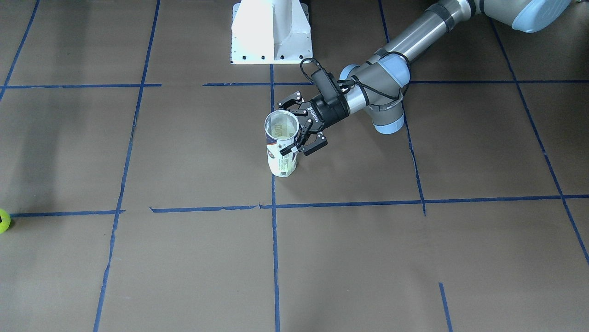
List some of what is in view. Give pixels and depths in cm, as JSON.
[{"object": "yellow Wilson tennis ball", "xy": [279, 128], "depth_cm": 76.5}]
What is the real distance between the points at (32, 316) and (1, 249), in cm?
18.4
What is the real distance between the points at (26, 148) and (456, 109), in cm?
124.8
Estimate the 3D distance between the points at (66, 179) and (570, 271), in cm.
132.3
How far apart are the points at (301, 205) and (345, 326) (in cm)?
30.3
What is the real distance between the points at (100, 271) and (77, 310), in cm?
8.8
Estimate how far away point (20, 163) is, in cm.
84.5
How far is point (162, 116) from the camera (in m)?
0.928
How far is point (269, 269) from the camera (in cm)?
76.8
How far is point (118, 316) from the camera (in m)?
0.715
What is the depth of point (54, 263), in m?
0.753
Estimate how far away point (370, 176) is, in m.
0.883
